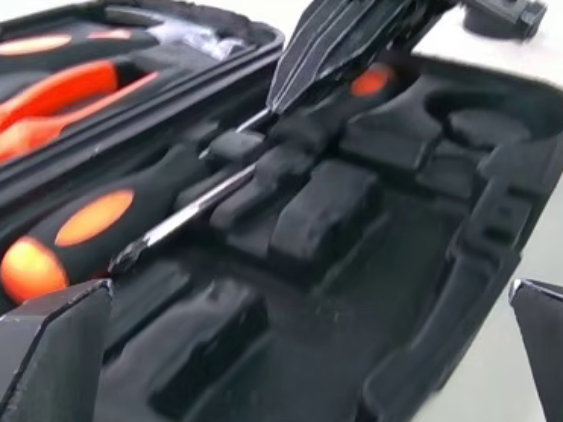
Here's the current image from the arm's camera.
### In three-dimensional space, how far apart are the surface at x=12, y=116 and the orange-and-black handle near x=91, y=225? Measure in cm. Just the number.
9.2

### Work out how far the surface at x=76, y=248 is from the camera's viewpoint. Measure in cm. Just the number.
17.6

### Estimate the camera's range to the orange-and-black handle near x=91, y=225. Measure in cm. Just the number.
18.3

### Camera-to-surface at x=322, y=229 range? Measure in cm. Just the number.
19.1

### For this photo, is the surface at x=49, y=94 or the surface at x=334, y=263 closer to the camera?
surface at x=334, y=263

